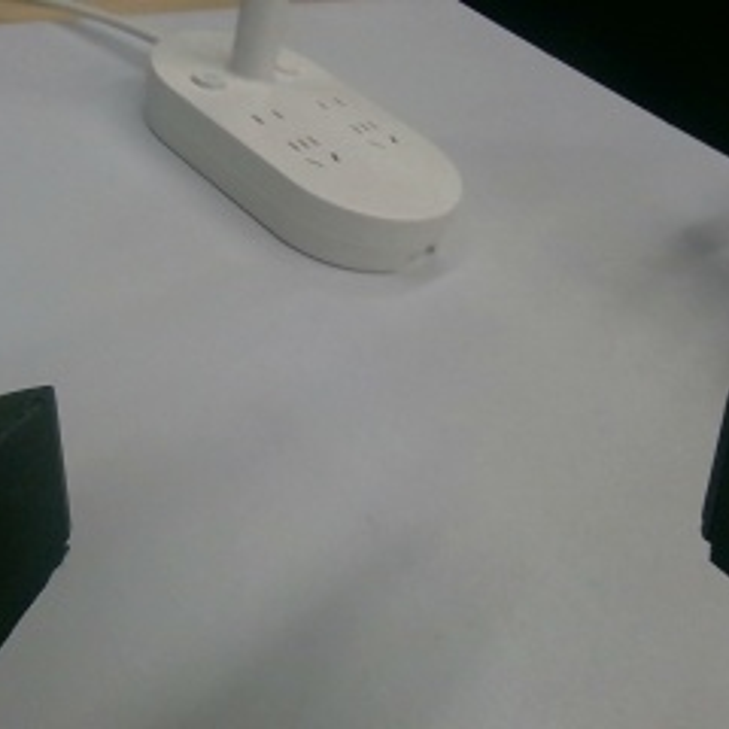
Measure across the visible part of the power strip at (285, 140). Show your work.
True span ≈ 17.1 cm
Opposite edges: (154, 48), (435, 246)
Span in pixels = √((435 - 154)² + (246 - 48)²) = 344 px
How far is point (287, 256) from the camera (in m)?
0.290
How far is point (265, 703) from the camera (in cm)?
16.6
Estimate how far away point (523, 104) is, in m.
0.491
